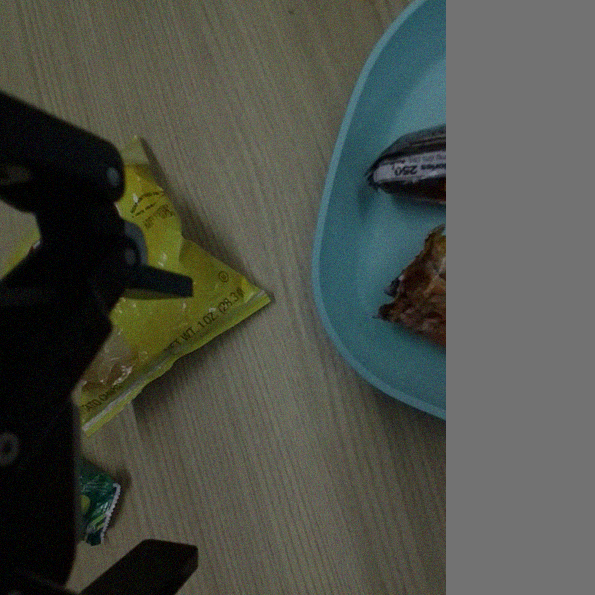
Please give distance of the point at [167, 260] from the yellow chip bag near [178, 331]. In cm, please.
3.9 centimeters
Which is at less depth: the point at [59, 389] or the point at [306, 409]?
The point at [59, 389]
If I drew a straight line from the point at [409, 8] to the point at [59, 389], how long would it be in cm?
20.5 centimeters
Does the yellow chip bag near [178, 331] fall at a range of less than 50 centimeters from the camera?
Yes
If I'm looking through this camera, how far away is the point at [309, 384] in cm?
23.7 centimeters
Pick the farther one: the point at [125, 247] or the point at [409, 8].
The point at [409, 8]
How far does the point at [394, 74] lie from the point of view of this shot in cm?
21.0 centimeters
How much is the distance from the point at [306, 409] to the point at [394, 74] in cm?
16.3 centimeters
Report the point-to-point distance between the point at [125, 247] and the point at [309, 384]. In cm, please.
15.3 centimeters
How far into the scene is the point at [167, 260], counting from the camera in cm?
24.0 centimeters
